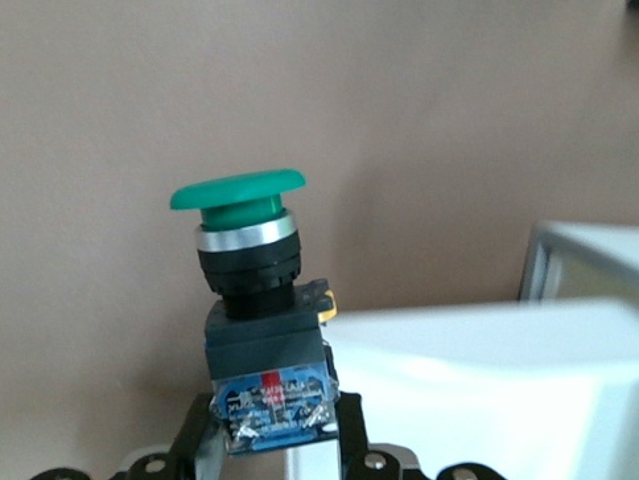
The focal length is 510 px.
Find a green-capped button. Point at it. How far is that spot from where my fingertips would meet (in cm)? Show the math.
Where the fingertips would meet: pixel (277, 419), depth ≈ 16.4 cm
Green-capped button: pixel (238, 201), depth ≈ 13.7 cm
Forward = object depth - fingertip depth = 13.7 - 16.4 = -2.7 cm
Right of the fingertips ≈ -0.9 cm
Down from the fingertips ≈ -6.8 cm
Straight-line distance = √(forward² + right² + down²) = √((-2.7)² + (-0.9)² + (-6.8)²) = 7.4 cm
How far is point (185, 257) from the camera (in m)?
0.319
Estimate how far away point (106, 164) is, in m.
0.298
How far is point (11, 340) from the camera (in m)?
0.324
